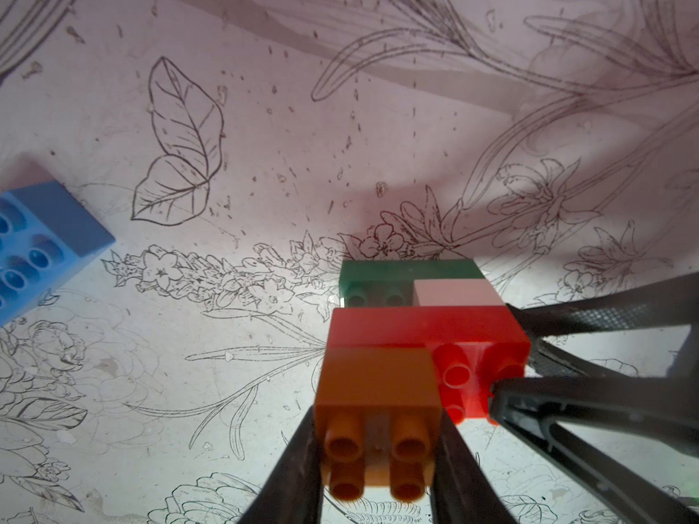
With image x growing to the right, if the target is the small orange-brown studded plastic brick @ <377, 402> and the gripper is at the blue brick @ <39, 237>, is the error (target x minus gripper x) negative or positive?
positive
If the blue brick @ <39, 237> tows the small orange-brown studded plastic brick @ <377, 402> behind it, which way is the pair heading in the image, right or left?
left
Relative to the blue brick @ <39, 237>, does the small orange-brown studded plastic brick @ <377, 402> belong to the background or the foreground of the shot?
the foreground
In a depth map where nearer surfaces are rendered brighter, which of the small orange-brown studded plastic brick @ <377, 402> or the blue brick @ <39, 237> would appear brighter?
the small orange-brown studded plastic brick
